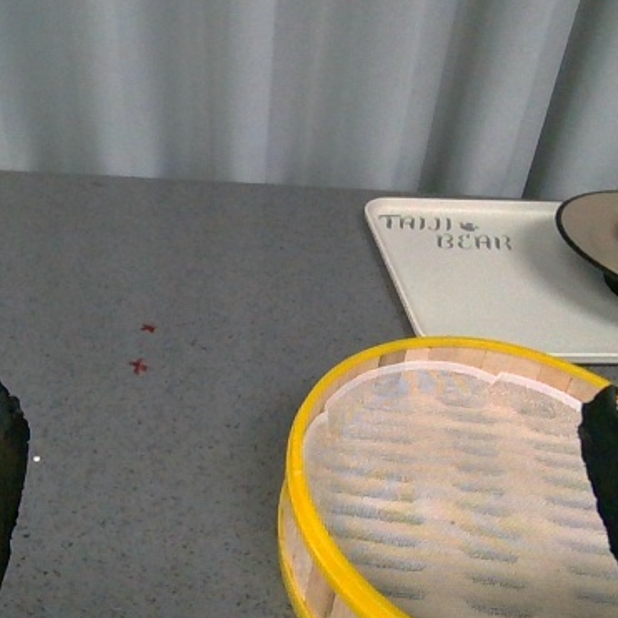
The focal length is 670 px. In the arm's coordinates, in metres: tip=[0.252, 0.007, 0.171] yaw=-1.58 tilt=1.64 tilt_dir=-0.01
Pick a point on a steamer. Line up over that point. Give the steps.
Steamer: pixel (463, 517)
Spot straight below the gripper: below the image
Gap right in the image ≈ 0.118 m
Gap up in the image ≈ 0.182 m
Image right, in the arm's axes = (cos(yaw), sin(yaw)) = (cos(-1.58), sin(-1.58)) = (-0.009, -1.000)
Image up, in the arm's axes = (-sin(yaw), cos(yaw)) = (1.000, -0.009)
Move = gap right × image right + gap up × image up = 0.118 × (-0.009, -1.000) + 0.182 × (1.000, -0.009) = (0.181, -0.120) m
New position = tip + move = (0.252, 0.007) + (0.181, -0.120) = (0.433, -0.113) m
Distance to move = √(0.181² + (-0.120)²) = 0.217 m
Lined up before the move (within 0.02 m)? 0.217 ≥ 0.02, so no
